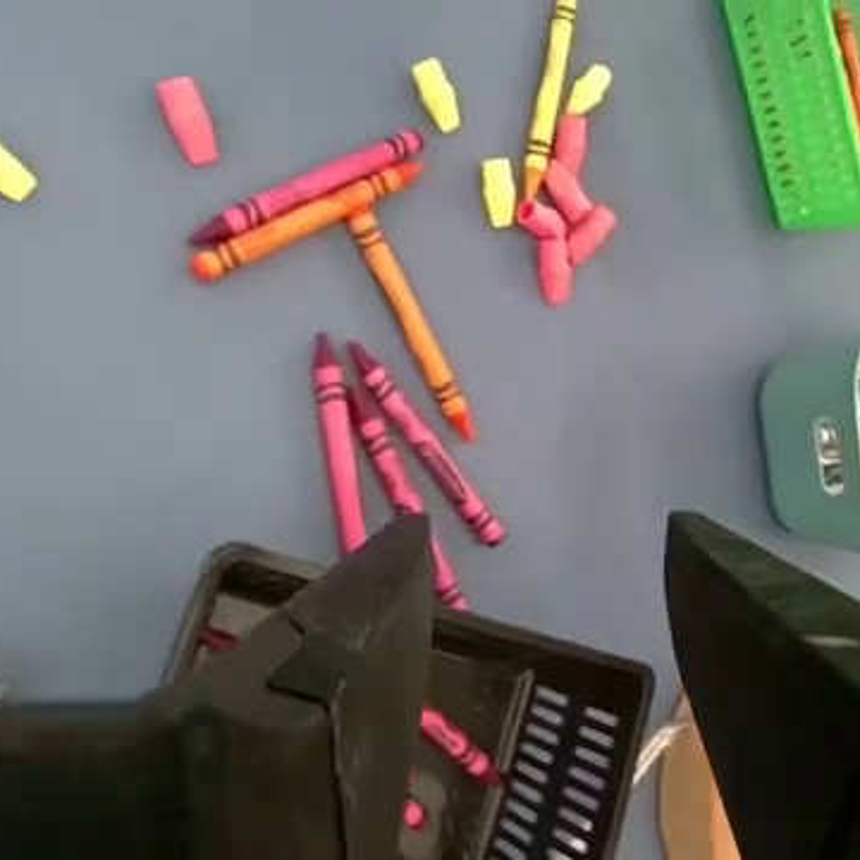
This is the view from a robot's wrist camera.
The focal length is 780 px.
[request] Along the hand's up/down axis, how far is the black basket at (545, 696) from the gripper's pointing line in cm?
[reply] 13.3 down
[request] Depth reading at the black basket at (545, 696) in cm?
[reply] 28.0
